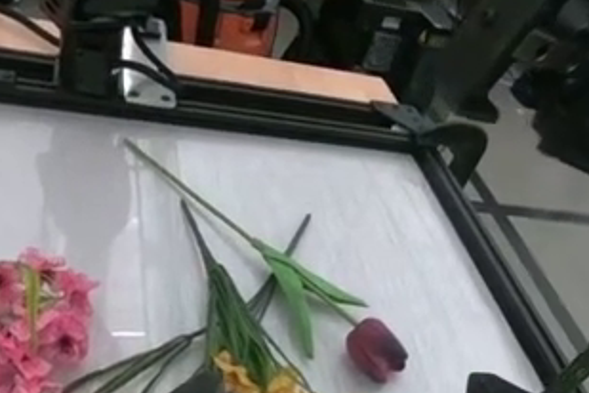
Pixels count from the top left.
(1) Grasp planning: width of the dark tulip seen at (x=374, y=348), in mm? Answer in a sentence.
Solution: The span of the dark tulip seen at (x=374, y=348) from edge to edge is 44mm.
